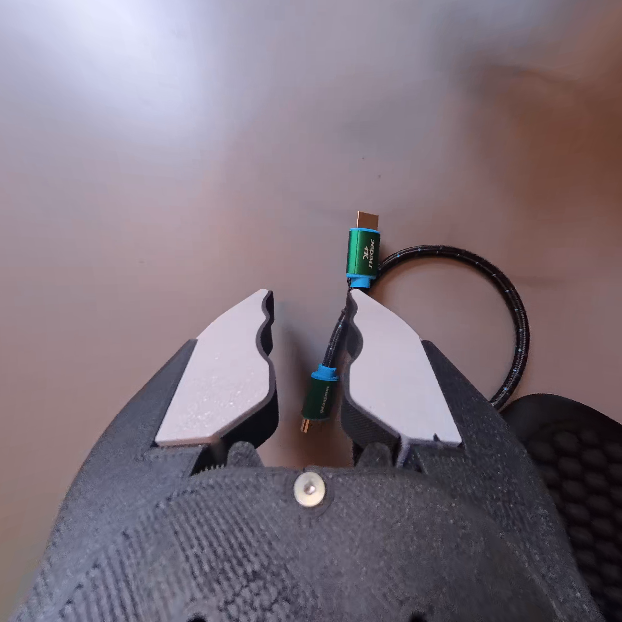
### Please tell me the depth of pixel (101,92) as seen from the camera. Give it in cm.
about 14.6 centimeters

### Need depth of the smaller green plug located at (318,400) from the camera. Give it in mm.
about 149 millimeters

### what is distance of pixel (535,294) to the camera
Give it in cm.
about 17.5 centimeters

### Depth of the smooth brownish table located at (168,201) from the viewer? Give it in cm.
about 15.3 centimeters

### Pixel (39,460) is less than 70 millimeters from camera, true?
no

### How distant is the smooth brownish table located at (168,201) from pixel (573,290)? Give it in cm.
about 26.7 centimeters

